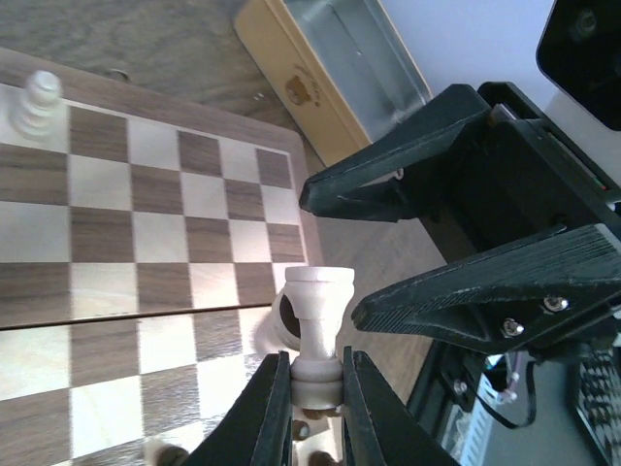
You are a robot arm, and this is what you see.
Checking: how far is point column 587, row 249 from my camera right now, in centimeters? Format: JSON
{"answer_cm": 11.1}
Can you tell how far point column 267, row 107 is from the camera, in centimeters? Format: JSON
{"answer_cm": 34.8}
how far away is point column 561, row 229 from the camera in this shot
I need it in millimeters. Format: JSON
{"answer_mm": 118}
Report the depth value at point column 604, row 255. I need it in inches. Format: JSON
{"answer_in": 4.3}
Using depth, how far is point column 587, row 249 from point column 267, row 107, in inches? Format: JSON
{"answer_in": 11.6}
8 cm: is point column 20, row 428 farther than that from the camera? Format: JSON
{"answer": true}
